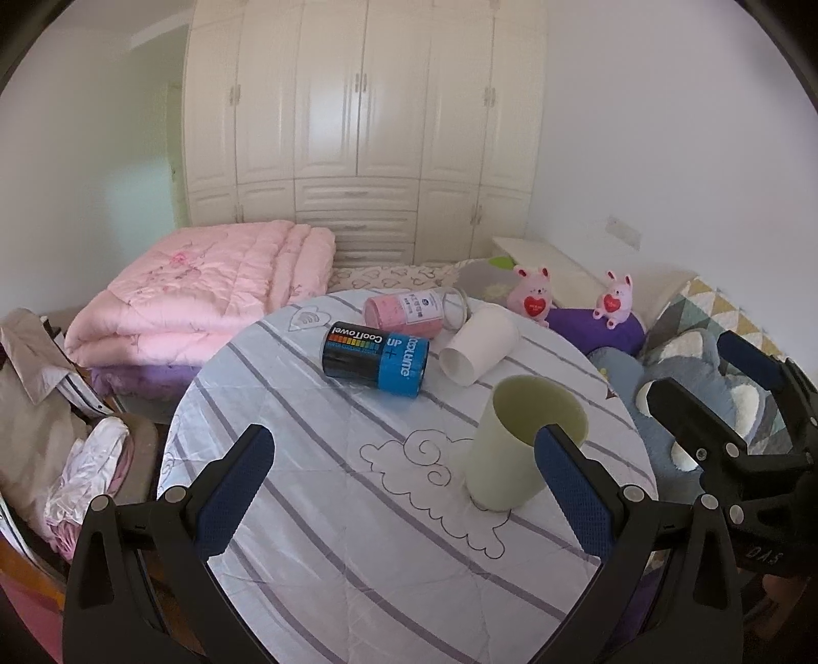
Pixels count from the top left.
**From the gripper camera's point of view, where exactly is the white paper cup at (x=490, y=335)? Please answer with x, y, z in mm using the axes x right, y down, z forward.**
(102, -1, 356)

